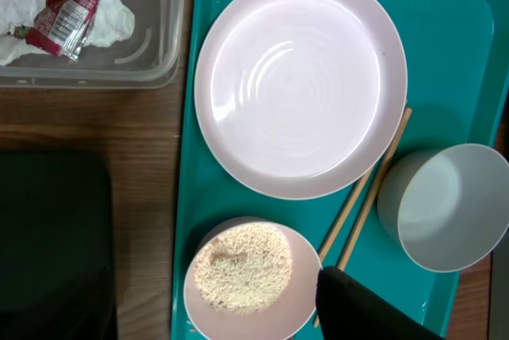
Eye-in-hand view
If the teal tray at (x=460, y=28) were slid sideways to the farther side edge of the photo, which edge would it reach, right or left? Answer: left
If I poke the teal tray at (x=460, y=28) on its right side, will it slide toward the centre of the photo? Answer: yes
